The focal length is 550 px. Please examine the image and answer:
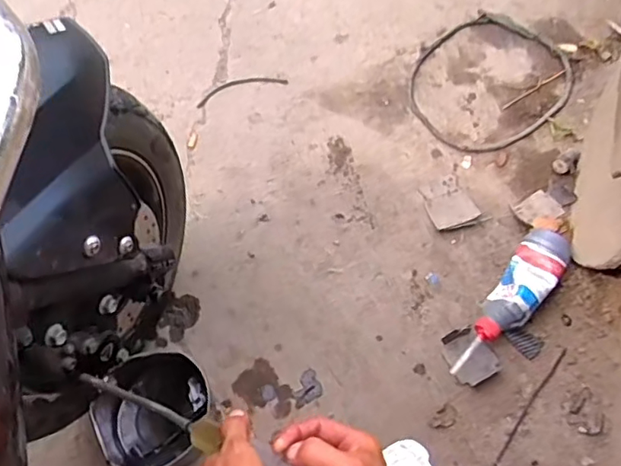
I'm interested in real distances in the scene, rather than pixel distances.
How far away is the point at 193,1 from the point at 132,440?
75.4 centimetres

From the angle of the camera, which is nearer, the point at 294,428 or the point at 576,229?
the point at 294,428

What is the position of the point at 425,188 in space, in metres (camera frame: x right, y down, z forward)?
(0.178, -0.069, 0.846)

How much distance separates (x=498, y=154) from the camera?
0.858 meters

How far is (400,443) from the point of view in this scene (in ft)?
2.311

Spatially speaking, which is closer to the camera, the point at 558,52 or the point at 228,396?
the point at 228,396

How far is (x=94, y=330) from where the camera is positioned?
0.565 meters

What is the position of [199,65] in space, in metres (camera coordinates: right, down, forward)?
(-0.192, -0.291, 0.950)

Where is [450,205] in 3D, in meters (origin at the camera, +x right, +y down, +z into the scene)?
(0.212, -0.042, 0.829)

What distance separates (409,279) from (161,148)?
1.291 feet

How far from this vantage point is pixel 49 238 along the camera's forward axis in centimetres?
40.3

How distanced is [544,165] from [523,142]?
0.051 meters

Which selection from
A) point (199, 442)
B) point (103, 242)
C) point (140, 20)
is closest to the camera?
point (103, 242)

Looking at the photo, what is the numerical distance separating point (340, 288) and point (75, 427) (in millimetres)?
396

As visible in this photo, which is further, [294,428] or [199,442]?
[199,442]

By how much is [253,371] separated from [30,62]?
583 mm

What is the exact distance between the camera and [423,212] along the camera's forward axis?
0.830m

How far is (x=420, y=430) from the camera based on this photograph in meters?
0.711

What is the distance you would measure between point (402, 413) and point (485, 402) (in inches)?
4.30

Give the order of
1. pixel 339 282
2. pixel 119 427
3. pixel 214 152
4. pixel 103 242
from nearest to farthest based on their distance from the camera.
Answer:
pixel 103 242 < pixel 119 427 < pixel 339 282 < pixel 214 152

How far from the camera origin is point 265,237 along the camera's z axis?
820 millimetres

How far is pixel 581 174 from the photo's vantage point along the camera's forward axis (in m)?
0.808

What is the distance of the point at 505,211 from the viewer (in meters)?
0.819
